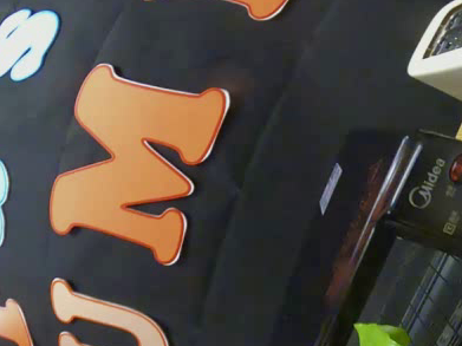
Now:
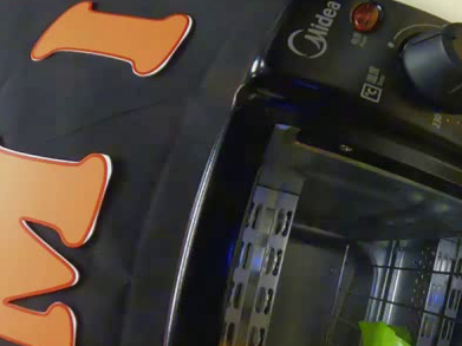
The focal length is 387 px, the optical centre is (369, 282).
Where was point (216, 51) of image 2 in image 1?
[329, 3]
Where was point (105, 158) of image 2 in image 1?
[224, 93]
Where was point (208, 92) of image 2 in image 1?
[321, 38]
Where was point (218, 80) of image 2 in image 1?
[330, 30]
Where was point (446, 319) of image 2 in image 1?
out of view
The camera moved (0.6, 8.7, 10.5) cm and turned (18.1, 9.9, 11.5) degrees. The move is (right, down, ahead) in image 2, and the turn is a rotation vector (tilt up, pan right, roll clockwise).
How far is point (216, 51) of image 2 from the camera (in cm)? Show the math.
Same point in image 1: (329, 3)
Lens distortion: too large to triangulate
Depth by eye ≈ 49.8 cm
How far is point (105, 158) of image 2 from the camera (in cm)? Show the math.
Same point in image 1: (224, 93)
Lens distortion: too large to triangulate
Depth by eye ≈ 45.1 cm
